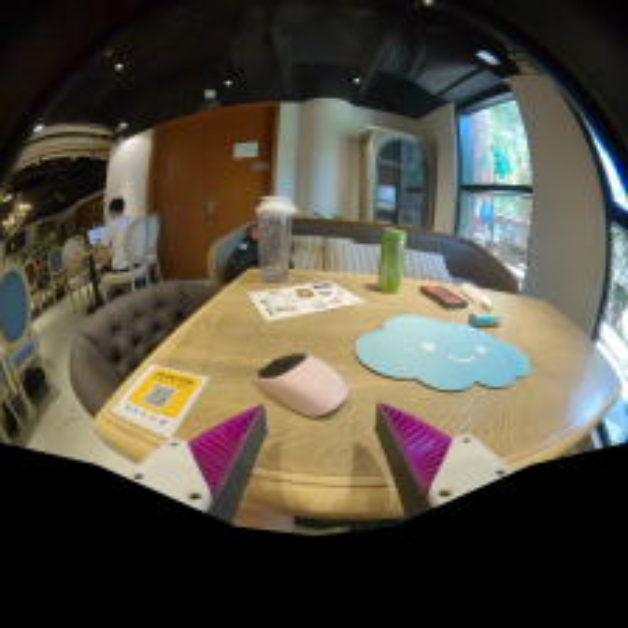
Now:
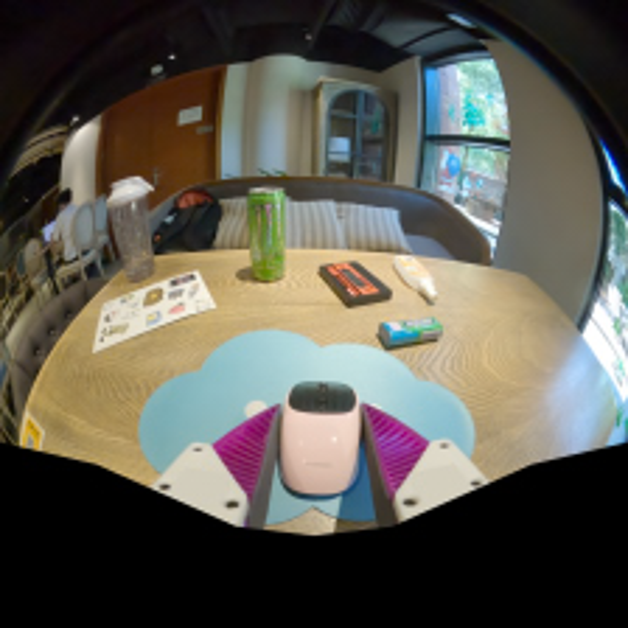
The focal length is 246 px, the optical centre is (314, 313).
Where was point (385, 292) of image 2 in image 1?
[464, 303]
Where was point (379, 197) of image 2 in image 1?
[428, 243]
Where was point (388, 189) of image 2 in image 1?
[434, 236]
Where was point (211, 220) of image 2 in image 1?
hidden
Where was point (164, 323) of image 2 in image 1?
[331, 308]
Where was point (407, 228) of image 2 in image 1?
[452, 271]
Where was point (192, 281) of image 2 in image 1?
[332, 287]
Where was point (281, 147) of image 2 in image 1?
[333, 192]
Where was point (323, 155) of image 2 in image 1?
[372, 202]
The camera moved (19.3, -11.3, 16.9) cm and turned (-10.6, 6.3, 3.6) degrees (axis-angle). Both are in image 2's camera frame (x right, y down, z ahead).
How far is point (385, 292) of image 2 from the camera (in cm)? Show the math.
In image 1: (464, 303)
Lens distortion: too large to triangulate
Depth by eye: about 36.9 cm
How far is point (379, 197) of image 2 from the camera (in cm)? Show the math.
In image 1: (428, 243)
Lens distortion: too large to triangulate
Depth by eye: about 130.8 cm
